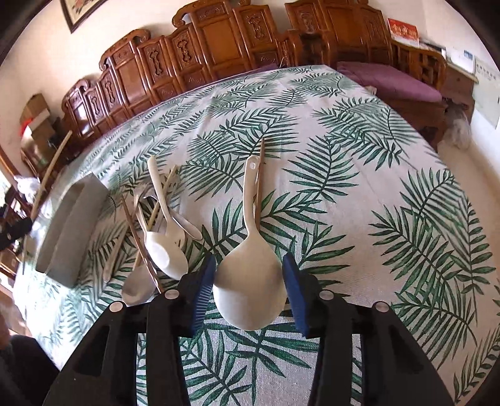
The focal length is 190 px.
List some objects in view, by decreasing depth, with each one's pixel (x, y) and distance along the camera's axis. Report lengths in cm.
- white plastic spoon: [173, 231], 19.1 cm
- wooden chopstick: [141, 249], 18.5 cm
- white plastic spoon: [167, 256], 15.4 cm

